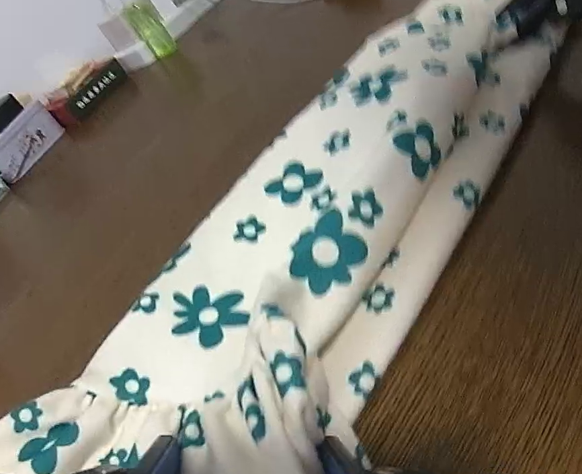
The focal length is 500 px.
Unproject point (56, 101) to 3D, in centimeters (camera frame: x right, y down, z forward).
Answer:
(-31.9, -20.1, 63.6)

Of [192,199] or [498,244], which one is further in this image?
[192,199]

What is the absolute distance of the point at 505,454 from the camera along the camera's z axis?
14.3cm

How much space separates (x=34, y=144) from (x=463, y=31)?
541 millimetres

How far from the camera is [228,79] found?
460 mm

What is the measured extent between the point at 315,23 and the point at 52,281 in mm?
342

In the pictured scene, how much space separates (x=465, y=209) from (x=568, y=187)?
0.053 metres

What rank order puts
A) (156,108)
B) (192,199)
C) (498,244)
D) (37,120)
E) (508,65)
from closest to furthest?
(498,244)
(508,65)
(192,199)
(156,108)
(37,120)

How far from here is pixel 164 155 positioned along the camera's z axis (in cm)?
40.4

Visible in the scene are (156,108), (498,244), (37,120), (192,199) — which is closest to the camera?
(498,244)

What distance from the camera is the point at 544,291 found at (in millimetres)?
177

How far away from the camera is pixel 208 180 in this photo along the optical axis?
0.340m

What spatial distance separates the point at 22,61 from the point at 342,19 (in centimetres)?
46.9

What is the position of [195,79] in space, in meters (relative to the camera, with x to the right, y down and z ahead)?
(-0.095, -0.166, 0.504)

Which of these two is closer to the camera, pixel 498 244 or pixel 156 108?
pixel 498 244

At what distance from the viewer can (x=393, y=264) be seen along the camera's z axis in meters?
0.201

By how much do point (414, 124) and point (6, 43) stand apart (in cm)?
64.0

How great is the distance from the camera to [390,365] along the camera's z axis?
184 millimetres

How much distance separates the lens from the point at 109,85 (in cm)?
63.7

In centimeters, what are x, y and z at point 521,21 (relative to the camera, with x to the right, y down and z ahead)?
(14.1, -13.8, 26.8)

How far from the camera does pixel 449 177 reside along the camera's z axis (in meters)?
0.221

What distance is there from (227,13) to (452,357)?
61.1 cm

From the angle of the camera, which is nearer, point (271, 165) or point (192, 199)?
point (271, 165)
